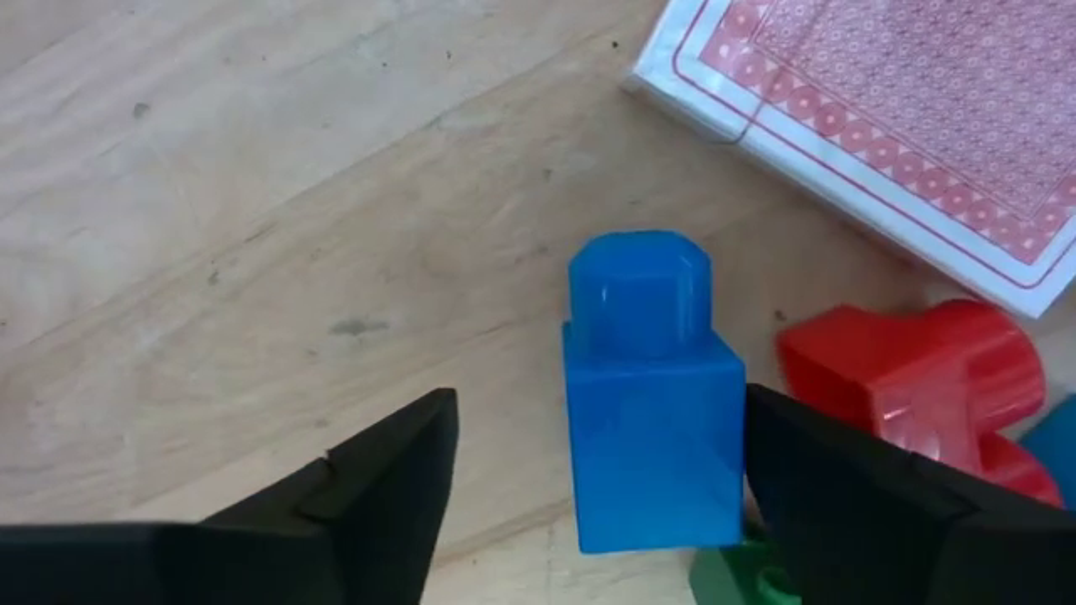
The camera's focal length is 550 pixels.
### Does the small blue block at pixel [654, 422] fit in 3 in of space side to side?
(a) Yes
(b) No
a

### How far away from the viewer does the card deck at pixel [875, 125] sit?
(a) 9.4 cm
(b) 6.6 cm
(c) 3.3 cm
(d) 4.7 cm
a

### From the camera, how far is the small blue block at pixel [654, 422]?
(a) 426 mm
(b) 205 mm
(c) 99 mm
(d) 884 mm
c

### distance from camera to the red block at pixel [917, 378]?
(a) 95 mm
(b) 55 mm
a

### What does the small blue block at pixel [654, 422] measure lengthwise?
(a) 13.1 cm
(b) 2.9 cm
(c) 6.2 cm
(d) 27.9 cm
c

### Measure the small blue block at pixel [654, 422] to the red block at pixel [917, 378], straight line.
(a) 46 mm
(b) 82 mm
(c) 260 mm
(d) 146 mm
a

